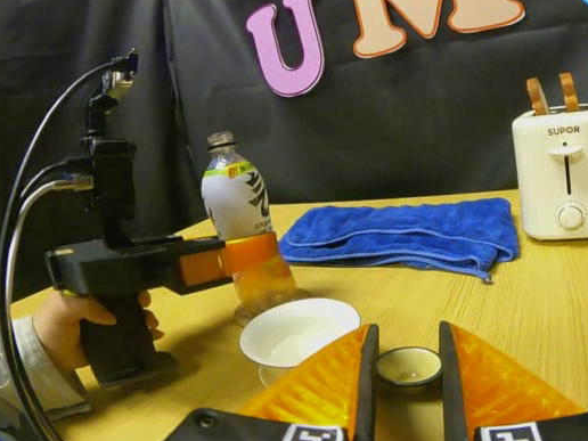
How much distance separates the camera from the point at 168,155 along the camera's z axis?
1466 millimetres

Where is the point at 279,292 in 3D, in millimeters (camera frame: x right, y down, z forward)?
(-18, 85, 379)

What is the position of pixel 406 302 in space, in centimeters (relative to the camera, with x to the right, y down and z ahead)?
(11.0, 9.9, 35.6)

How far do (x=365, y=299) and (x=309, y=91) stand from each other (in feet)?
2.520

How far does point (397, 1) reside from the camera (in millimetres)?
673

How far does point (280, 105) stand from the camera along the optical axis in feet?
3.501

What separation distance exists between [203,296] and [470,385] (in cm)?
45.4

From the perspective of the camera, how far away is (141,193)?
4.673 feet

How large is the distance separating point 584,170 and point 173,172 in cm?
144.9

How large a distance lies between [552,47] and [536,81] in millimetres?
226

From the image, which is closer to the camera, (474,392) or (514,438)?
(514,438)

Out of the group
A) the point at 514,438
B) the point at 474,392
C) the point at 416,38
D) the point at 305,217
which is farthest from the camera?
the point at 416,38

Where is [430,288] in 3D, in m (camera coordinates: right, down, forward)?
(0.141, 0.086, 0.365)

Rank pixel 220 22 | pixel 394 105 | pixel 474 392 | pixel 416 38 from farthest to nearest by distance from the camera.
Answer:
pixel 220 22, pixel 394 105, pixel 416 38, pixel 474 392

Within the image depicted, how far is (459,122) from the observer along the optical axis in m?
0.691

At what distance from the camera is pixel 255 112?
3.784ft

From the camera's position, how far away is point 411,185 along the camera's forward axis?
840mm

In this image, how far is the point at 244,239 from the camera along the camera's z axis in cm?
34.1

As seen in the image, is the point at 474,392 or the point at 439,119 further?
the point at 439,119

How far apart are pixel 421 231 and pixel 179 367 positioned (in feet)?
1.110

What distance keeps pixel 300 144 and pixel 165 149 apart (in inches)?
27.92

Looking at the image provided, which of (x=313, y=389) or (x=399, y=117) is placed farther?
(x=399, y=117)

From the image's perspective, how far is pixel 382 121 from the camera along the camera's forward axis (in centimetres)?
83.0
